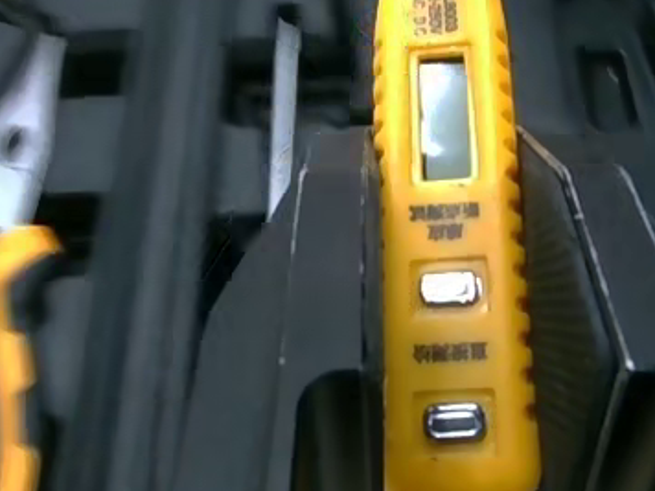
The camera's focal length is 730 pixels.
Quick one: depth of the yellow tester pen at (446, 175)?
Around 0.083 m.
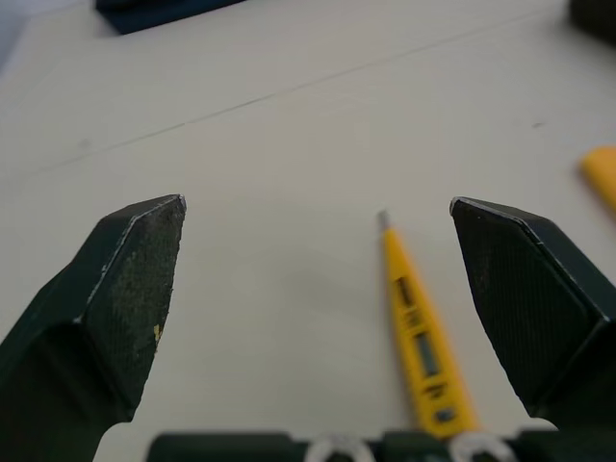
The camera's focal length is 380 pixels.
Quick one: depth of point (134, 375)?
Around 0.067 m.
